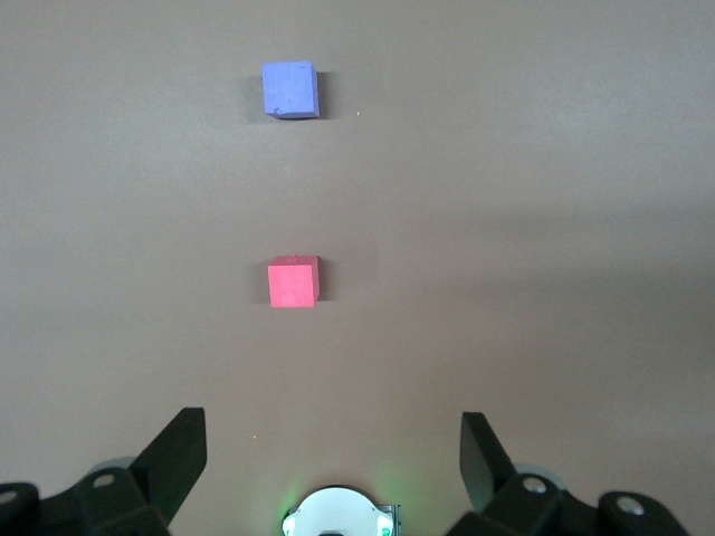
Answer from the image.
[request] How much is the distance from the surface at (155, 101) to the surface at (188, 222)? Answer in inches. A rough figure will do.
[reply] 7 in
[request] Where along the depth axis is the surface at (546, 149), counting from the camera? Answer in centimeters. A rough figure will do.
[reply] 59 cm
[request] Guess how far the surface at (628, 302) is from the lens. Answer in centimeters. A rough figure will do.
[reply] 64 cm
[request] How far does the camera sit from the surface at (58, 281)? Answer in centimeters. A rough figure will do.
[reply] 66 cm
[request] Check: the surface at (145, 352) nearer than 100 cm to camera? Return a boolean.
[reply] true
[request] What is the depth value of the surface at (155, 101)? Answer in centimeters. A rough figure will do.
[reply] 59 cm
